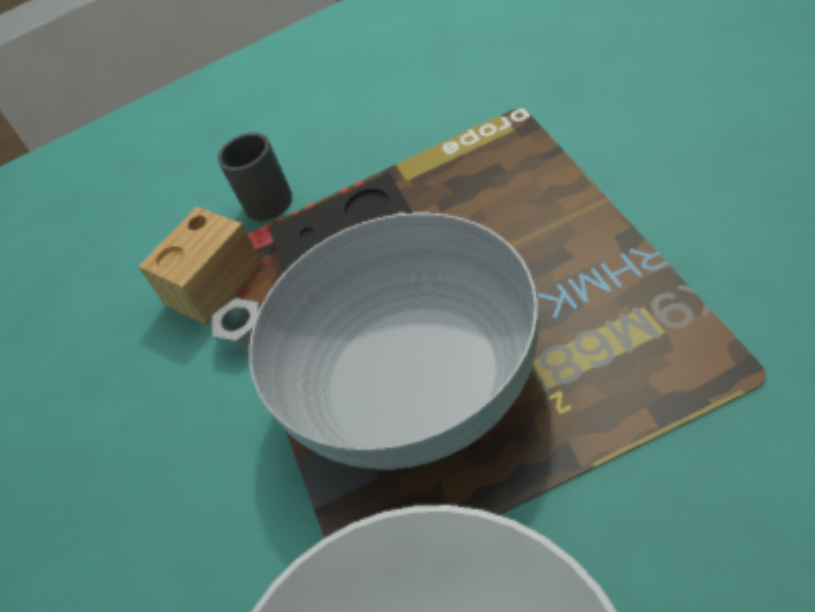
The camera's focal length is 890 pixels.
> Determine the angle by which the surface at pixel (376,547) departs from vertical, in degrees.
24
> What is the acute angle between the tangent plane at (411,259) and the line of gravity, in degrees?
30
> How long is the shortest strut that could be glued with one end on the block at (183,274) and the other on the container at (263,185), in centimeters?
3.2
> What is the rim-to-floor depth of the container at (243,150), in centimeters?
4.8
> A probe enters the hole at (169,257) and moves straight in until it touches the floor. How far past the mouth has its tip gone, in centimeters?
0.4
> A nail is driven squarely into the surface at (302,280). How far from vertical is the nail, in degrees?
82
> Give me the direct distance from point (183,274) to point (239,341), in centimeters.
6.1
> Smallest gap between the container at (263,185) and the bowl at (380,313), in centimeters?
11.3
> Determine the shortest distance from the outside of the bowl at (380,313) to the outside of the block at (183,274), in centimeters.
7.6
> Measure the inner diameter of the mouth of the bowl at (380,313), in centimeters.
16.2
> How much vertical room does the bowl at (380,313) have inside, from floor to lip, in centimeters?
5.5
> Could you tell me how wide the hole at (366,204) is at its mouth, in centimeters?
3.2
